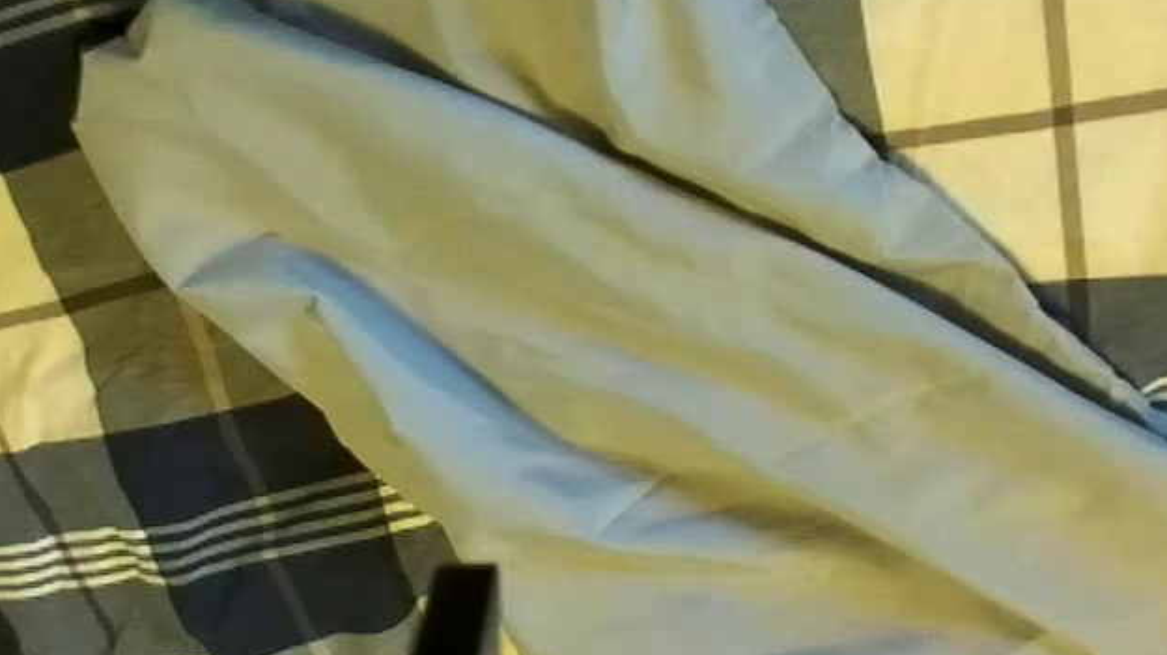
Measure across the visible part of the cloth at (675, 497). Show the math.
Actual span ≈ 32.3 cm
Endpoints: (521, 648), (963, 219)
Span in the image = √((963 − 521)² + (648 − 219)²) = 616 px
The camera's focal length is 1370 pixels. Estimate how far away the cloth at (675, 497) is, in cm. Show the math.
Depth = focal length × actual span ÷ span in the image = 1370 × 32.3 ÷ 616 = 71.8 cm
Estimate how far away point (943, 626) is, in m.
0.726
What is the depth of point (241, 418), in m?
0.779
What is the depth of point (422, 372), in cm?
70.7
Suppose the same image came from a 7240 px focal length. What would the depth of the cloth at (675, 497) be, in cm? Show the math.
Depth = focal length × actual span ÷ span in the image = 7240 × 32.3 ÷ 616 = 379.6 cm
